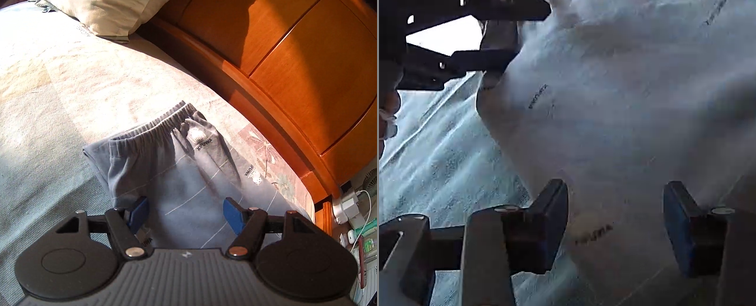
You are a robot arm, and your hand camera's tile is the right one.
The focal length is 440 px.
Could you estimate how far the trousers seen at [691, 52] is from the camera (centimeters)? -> Close to 21.5 centimeters.
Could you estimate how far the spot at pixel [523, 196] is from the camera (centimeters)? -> Close to 24.9 centimeters.
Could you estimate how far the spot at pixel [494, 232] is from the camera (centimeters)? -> Close to 9.0 centimeters.
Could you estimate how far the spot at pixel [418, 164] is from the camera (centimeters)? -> Close to 35.8 centimeters.
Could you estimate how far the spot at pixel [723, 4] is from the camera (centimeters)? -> Close to 21.6 centimeters.
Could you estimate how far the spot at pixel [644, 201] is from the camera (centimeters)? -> Close to 18.2 centimeters.
